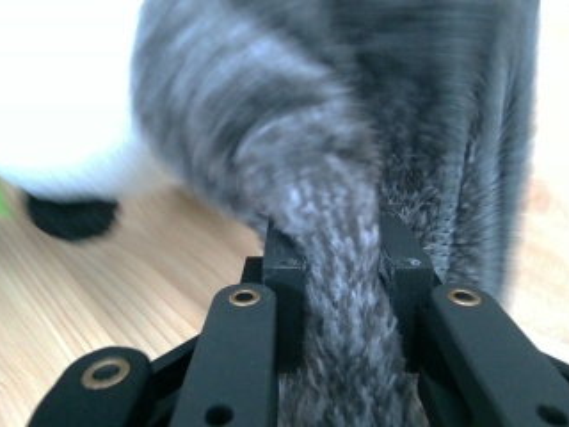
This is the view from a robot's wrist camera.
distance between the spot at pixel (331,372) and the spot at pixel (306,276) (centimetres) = 1.9
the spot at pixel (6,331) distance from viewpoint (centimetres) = 23.7
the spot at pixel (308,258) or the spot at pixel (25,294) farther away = spot at pixel (25,294)
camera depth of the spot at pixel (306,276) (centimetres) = 7.9
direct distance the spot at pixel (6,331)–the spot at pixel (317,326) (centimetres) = 24.2
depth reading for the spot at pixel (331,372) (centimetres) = 7.2
